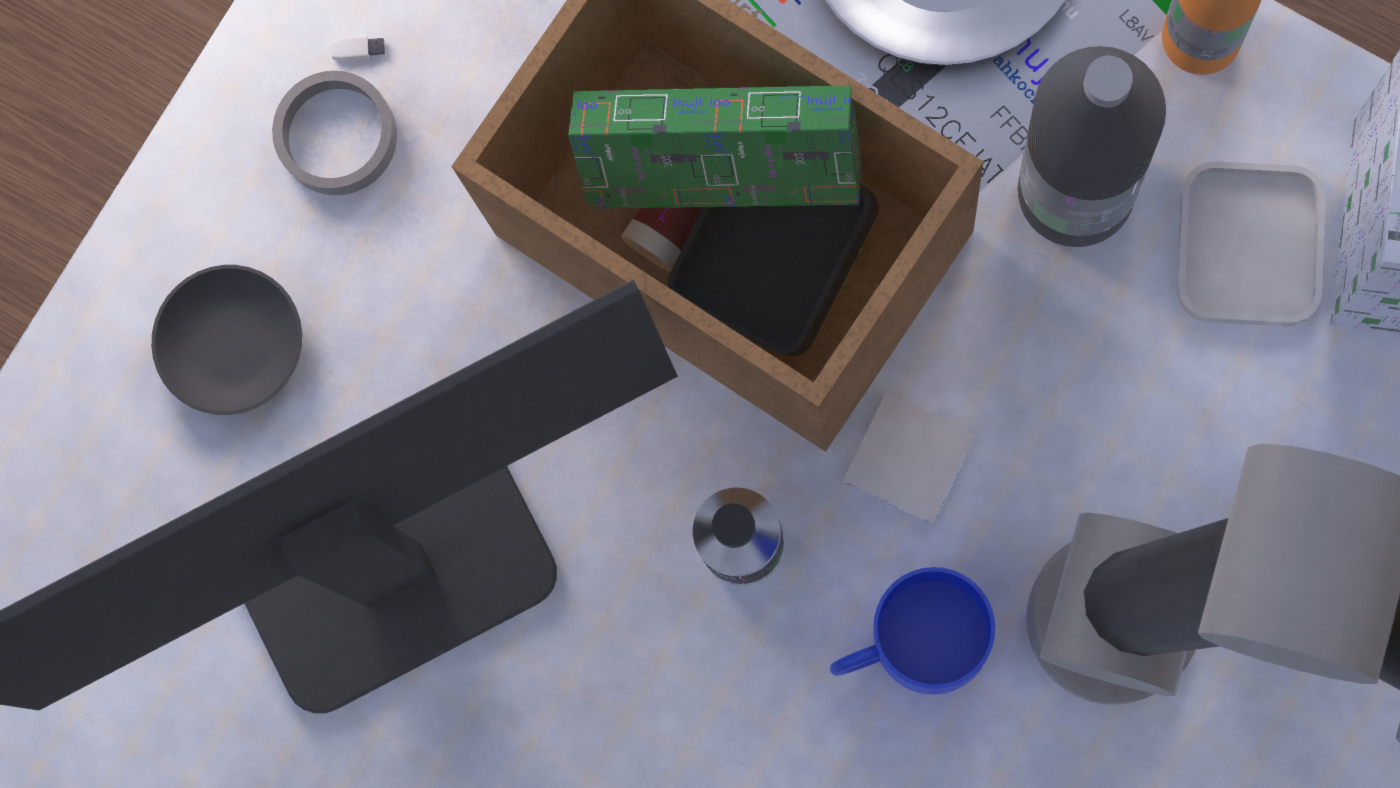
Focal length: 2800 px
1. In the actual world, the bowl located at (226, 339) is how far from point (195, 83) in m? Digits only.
0.20
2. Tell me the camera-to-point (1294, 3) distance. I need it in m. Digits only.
2.88
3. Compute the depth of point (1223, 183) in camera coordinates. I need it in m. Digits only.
2.09
